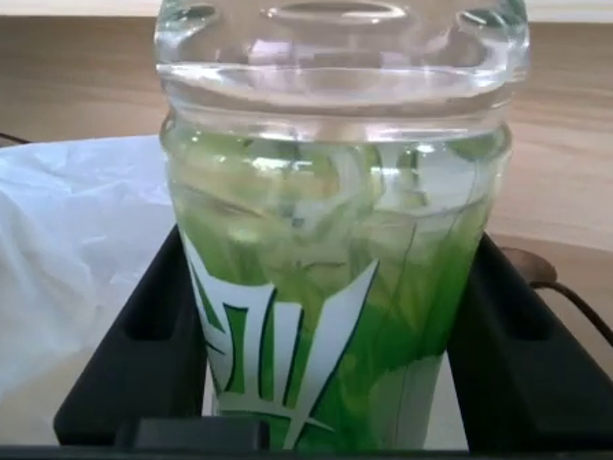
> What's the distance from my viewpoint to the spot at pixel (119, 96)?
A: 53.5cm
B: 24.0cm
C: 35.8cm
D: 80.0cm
C: 35.8cm
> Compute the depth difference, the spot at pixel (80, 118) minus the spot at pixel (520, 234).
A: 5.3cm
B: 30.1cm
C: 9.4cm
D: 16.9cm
A: 5.3cm
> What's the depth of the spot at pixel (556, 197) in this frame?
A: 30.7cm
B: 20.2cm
A: 30.7cm
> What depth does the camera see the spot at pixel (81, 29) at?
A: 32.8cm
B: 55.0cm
A: 32.8cm
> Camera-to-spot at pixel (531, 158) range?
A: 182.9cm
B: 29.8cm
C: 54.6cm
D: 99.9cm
B: 29.8cm
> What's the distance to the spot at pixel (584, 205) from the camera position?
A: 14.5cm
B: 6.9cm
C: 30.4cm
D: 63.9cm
C: 30.4cm
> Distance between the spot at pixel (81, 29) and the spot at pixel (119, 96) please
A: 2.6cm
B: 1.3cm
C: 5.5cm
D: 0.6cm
C: 5.5cm
